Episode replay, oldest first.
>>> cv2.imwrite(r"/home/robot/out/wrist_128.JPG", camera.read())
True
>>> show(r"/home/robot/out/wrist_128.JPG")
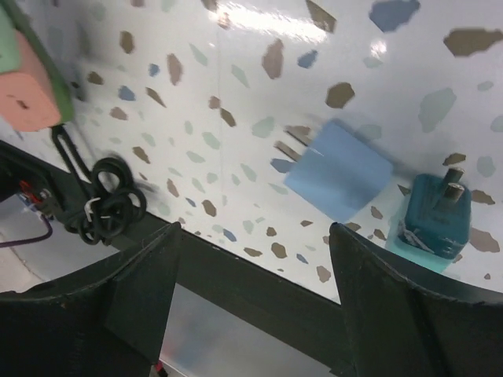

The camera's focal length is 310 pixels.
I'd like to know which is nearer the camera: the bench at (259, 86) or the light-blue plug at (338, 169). Of the light-blue plug at (338, 169) and the bench at (259, 86), the one nearer the lens is the light-blue plug.
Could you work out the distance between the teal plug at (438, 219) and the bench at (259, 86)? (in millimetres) The Euclidean distance from the teal plug at (438, 219) to the bench at (259, 86) measures 115 millimeters.
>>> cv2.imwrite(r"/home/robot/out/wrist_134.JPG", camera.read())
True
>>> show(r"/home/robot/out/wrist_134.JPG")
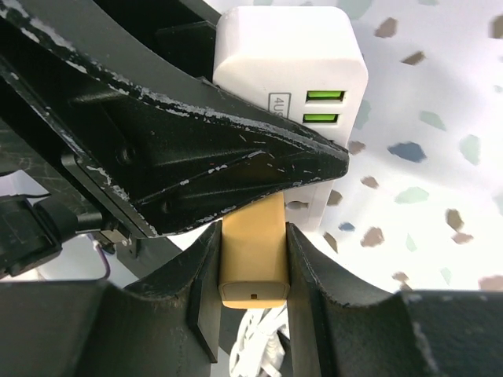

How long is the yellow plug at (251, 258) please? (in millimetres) The longest visible dimension of the yellow plug at (251, 258) is 43 millimeters.
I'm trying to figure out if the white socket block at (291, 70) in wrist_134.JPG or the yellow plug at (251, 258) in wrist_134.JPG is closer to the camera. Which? From the camera's viewpoint, the closer of the white socket block at (291, 70) in wrist_134.JPG and the yellow plug at (251, 258) in wrist_134.JPG is the white socket block.
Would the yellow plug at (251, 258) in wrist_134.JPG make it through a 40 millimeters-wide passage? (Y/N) Y
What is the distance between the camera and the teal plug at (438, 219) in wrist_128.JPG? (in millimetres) In camera coordinates, the teal plug at (438, 219) in wrist_128.JPG has a depth of 135 millimeters.
